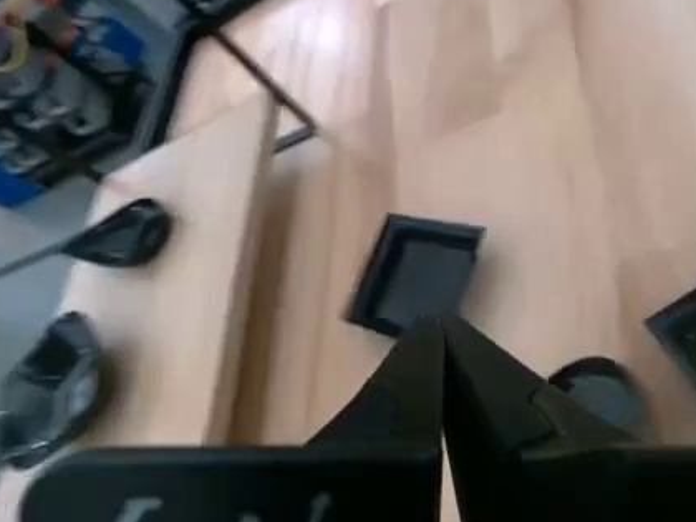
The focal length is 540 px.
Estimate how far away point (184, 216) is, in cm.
35.3
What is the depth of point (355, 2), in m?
0.44
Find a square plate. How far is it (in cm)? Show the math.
Position in the image: (425, 256)
Edge pixels: (392, 337), (438, 221)
Size in pixels = √((438 − 392)² + (337 − 221)²) = 125 px
Actual size ≈ 6.2 cm
Distance = focal length × actual size ÷ size in pixels = 540 × 6.2 ÷ 125 = 26.8 cm
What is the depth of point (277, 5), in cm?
52.0
